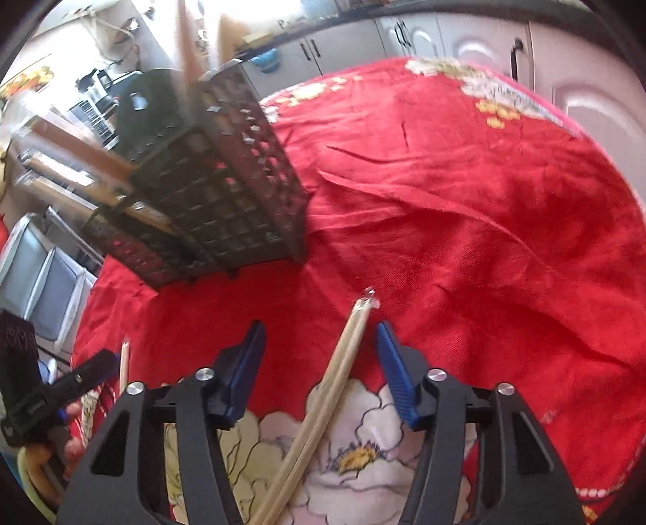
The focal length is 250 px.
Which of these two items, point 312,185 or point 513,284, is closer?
point 513,284

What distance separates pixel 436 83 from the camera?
238mm

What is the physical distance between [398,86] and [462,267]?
290 mm

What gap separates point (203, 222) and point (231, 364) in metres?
0.089

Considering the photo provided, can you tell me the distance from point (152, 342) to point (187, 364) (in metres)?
0.060

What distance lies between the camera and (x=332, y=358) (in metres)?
0.113

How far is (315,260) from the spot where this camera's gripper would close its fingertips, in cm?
4.6

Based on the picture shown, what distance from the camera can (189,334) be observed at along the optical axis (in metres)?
0.158

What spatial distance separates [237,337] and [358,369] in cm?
7.8

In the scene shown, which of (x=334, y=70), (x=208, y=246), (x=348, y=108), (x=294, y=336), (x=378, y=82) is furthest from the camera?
(x=334, y=70)

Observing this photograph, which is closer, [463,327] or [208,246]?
[463,327]

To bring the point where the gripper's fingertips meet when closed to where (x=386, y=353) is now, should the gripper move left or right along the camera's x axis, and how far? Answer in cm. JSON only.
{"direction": "right", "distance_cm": 2.6}

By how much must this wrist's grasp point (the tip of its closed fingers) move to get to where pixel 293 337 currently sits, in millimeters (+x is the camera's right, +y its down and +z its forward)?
(-17, 3, 2)

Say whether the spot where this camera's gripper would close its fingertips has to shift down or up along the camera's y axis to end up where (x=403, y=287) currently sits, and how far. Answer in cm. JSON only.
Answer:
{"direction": "up", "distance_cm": 2.6}

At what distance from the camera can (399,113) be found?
212 millimetres

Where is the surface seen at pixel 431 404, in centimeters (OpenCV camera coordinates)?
(3.5, 4.4, 6.3)

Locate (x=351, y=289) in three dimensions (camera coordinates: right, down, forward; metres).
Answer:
(0.016, 0.013, 0.132)

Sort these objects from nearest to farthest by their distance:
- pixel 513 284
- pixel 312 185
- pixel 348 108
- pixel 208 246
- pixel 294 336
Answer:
pixel 513 284 → pixel 294 336 → pixel 208 246 → pixel 312 185 → pixel 348 108

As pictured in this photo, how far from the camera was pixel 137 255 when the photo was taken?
0.553ft

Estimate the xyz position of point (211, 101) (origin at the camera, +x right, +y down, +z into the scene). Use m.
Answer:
(-0.049, -0.074, 0.085)

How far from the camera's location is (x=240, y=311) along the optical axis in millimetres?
154

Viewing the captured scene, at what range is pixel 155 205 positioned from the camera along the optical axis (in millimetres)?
119

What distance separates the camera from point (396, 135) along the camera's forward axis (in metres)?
0.187

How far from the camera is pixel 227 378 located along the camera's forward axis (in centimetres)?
7.8

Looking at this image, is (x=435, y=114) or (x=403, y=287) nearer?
(x=403, y=287)

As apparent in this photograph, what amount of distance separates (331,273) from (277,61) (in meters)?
1.477

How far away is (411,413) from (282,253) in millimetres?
122
